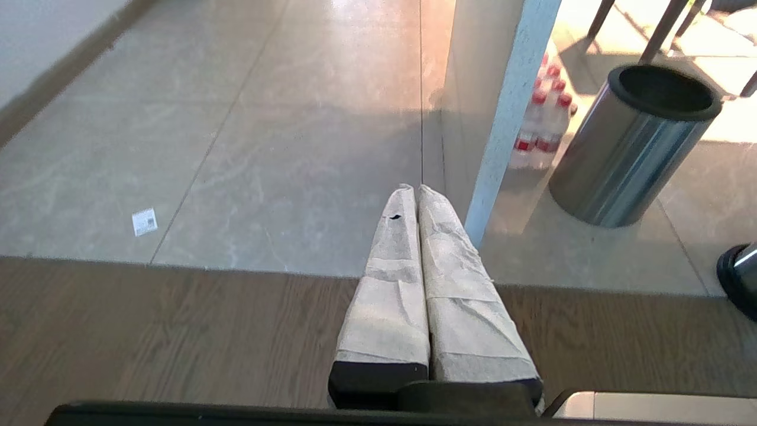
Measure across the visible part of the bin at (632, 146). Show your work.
True size ≈ 21.5 cm
Edges: (584, 119), (674, 170)
Size in the image = √((674 − 584)² + (170 − 119)²) = 103 px
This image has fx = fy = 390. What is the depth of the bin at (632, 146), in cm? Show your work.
Depth = focal length × true size / size in the image = 390 × 21.5 / 103 = 81.4 cm
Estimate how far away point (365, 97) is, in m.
1.323
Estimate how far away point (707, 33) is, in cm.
163.4
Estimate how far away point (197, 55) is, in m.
1.502
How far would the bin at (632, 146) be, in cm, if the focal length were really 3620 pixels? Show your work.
Depth = focal length × true size / size in the image = 3620 × 21.5 / 103 = 755.6 cm
